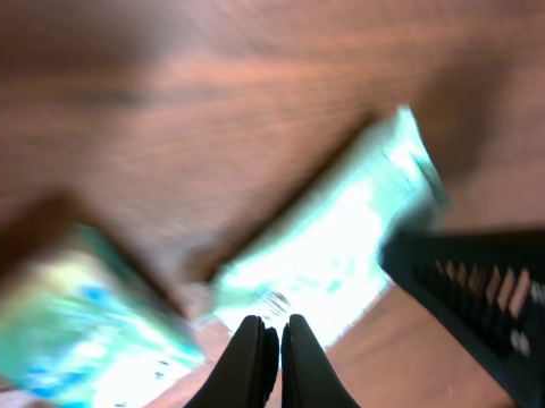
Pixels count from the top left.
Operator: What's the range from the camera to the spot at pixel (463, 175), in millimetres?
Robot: about 212 millimetres
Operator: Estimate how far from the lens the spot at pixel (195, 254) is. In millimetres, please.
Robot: about 167 millimetres
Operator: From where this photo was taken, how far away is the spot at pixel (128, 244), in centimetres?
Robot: about 15 centimetres
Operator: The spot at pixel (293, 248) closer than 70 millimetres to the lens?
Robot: no
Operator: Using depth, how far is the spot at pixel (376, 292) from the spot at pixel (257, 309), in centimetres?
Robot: about 7 centimetres
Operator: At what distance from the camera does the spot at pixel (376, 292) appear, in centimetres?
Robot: about 19 centimetres
